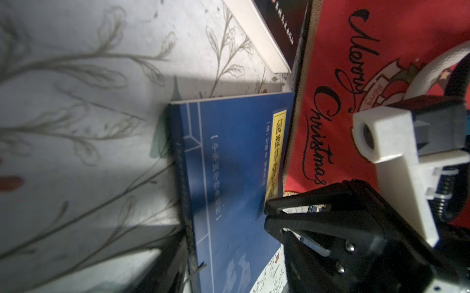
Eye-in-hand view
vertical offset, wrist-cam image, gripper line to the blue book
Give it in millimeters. Up: 51mm
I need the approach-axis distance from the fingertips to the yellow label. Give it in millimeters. 80mm
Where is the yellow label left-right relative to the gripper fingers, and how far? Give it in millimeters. Right: 40mm
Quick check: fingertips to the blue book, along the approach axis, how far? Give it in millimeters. 25mm
